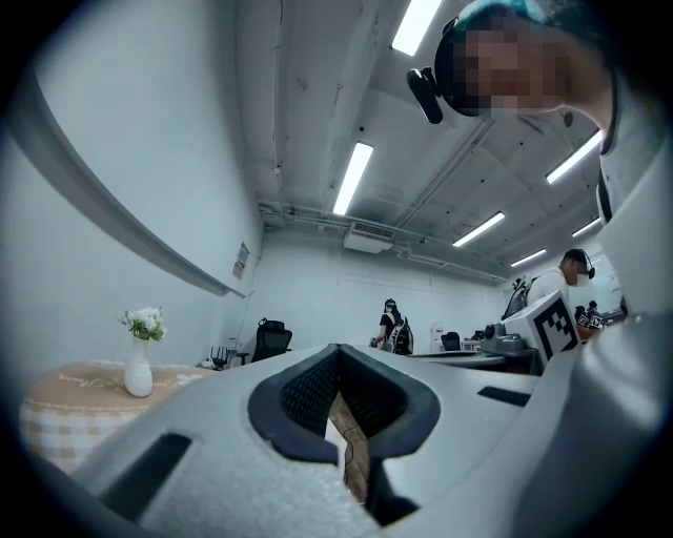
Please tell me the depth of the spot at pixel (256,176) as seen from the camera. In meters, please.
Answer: Close to 2.135 m.
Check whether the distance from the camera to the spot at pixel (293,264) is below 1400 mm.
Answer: no
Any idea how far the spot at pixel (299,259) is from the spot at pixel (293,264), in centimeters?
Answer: Around 16.5 cm.
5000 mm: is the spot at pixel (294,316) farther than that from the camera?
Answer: no
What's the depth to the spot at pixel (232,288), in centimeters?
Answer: It's about 212.8 cm away.
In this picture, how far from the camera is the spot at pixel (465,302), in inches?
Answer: That's 159.0 in.
